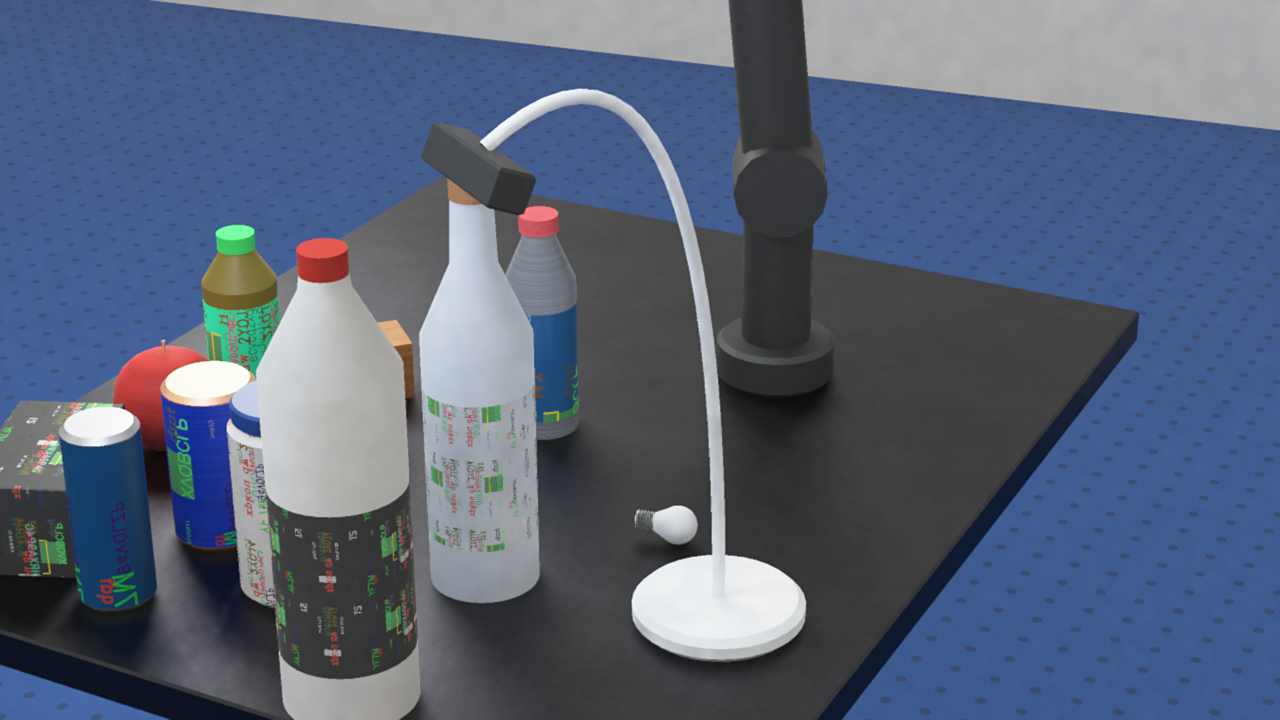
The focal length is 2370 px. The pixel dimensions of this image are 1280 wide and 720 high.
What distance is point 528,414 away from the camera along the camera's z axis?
1586mm

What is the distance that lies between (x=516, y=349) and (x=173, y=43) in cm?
345.6

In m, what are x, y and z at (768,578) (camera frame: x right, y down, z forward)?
(0.088, 0.149, 1.617)

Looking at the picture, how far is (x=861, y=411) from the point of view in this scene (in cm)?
188.4

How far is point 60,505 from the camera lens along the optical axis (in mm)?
1631

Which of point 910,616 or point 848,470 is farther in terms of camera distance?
point 848,470

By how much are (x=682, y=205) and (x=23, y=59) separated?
11.694ft

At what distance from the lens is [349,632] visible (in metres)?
1.454

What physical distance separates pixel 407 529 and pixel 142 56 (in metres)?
3.487

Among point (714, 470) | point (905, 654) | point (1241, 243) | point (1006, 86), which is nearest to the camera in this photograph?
point (714, 470)

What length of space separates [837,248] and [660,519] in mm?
2212

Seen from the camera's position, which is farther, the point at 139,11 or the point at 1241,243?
the point at 139,11

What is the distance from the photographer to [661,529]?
1.686 metres

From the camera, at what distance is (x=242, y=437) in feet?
5.140

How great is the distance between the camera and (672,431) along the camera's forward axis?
1.854 meters

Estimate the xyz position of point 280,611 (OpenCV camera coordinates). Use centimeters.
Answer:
(-22.3, 15.6, 147.1)

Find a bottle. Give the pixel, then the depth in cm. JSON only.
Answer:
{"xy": [338, 501], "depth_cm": 141.4}

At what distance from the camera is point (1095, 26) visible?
14.417 ft
